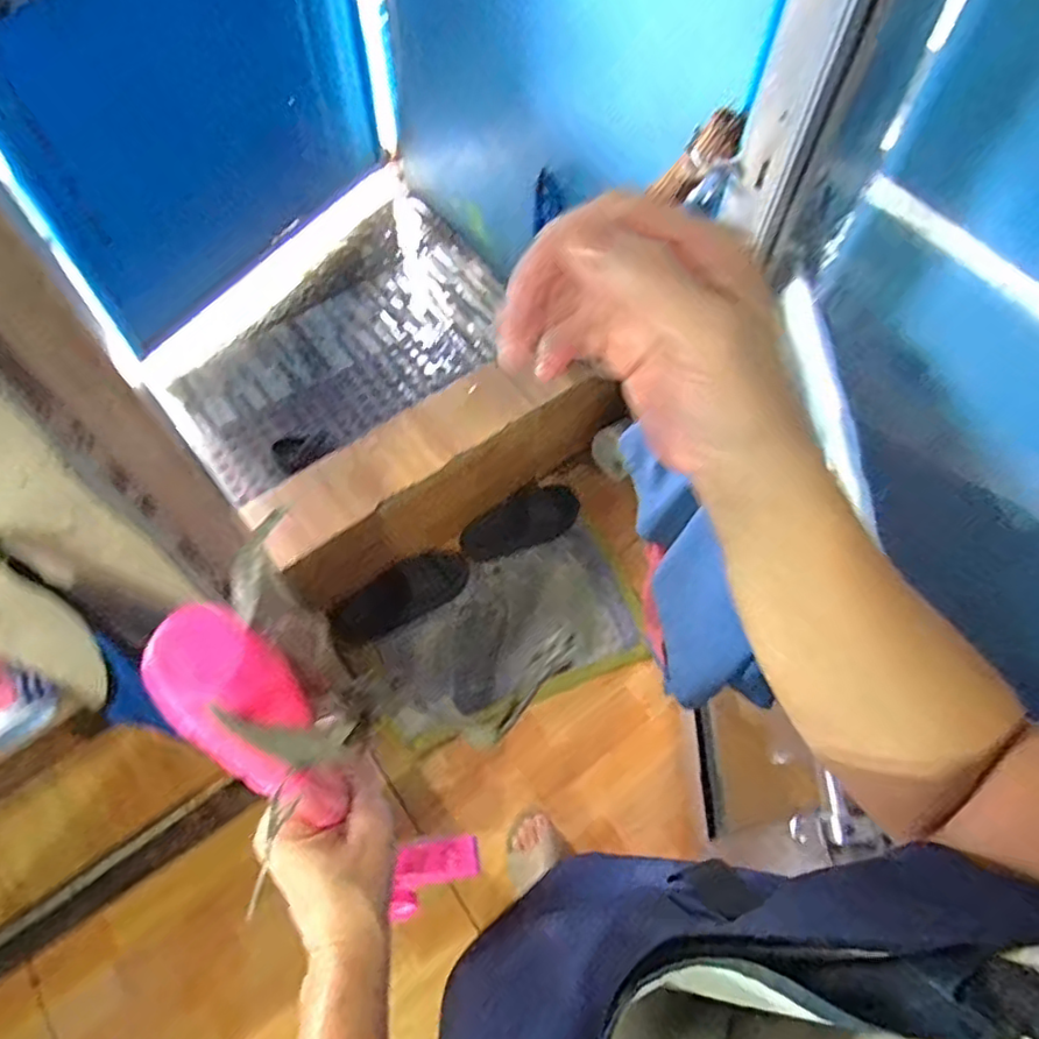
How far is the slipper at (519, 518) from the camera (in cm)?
150.2
